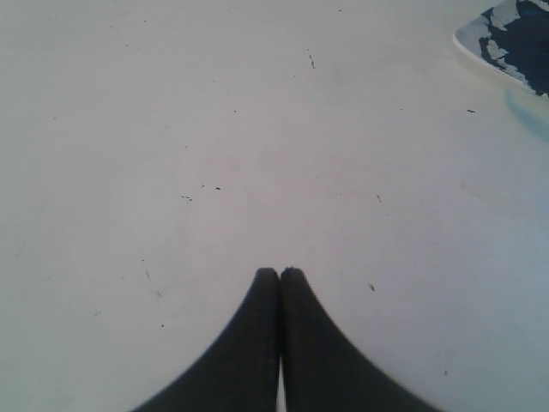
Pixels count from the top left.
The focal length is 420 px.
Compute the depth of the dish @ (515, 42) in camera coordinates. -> 459 millimetres.
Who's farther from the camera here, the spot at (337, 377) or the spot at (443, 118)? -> The spot at (443, 118).
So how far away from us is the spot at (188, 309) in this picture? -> 250 millimetres.
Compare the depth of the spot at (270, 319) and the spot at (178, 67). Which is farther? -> The spot at (178, 67).
